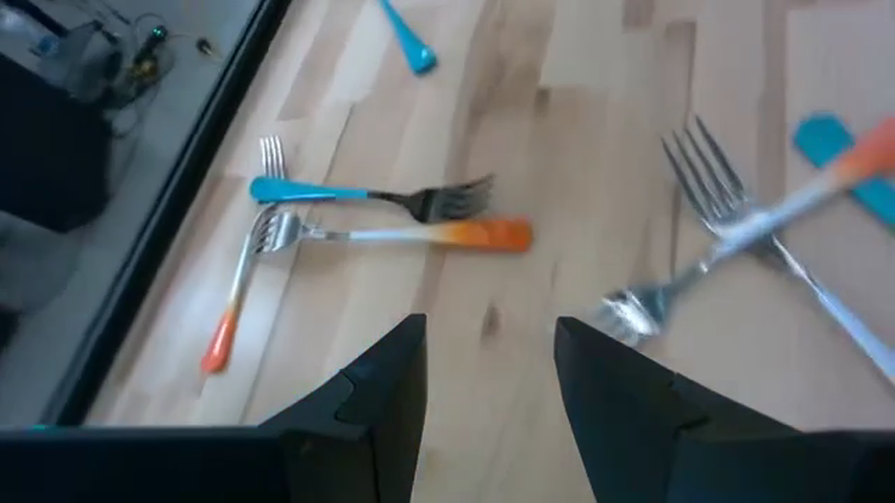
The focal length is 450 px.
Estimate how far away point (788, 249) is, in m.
0.20
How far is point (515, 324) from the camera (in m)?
0.23
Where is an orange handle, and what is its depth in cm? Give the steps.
Pixel: (216, 356)
Endpoints: (209, 372), (237, 312)
Apparent size = sqrt((237 - 209)^2 + (372 - 312)^2) = 66 px
Actual size ≈ 4.1 cm
Distance = focal length * actual size / apparent size = 450 * 4.1 / 66 = 28.0 cm
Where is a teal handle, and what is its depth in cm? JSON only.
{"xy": [269, 189], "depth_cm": 33.3}
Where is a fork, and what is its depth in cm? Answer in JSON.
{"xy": [455, 201], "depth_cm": 27.2}
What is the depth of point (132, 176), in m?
2.02
